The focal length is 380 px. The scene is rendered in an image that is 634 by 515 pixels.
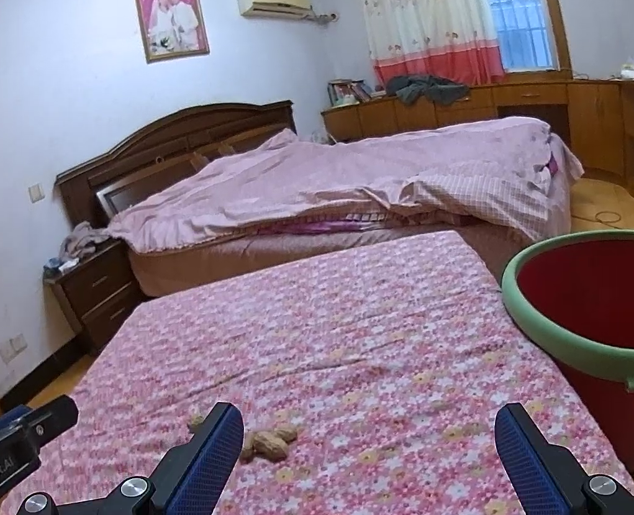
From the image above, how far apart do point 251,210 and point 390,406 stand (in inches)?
45.86

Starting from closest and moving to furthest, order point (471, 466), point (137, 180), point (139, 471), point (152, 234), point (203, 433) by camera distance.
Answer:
1. point (203, 433)
2. point (471, 466)
3. point (139, 471)
4. point (152, 234)
5. point (137, 180)

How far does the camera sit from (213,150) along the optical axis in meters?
2.591

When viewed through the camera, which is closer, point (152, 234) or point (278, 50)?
point (152, 234)

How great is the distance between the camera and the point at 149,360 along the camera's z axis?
18.06 inches

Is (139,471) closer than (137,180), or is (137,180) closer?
(139,471)

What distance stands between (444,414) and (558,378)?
9.6 cm

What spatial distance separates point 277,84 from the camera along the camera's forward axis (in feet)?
10.498

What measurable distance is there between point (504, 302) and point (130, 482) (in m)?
0.349

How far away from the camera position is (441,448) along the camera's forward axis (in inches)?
8.78

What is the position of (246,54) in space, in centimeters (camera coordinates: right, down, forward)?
(-63.3, -170.8, 288.2)

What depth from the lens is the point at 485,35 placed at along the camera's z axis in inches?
107.19

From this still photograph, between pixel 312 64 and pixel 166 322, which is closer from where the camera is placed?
pixel 166 322

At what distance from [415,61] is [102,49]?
2.655 metres

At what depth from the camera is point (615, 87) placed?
1.875 metres

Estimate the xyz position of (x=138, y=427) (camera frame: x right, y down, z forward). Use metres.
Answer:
(-0.190, 0.165, 0.337)

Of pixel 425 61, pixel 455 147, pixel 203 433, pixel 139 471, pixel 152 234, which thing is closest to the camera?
pixel 203 433

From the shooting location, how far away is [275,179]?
1998 mm

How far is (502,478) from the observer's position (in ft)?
0.599

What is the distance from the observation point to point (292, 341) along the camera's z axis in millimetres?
403

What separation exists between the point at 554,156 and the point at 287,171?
54.02 inches

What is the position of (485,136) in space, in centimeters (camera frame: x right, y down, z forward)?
(74.7, -57.2, 158.0)

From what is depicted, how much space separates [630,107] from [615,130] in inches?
11.11
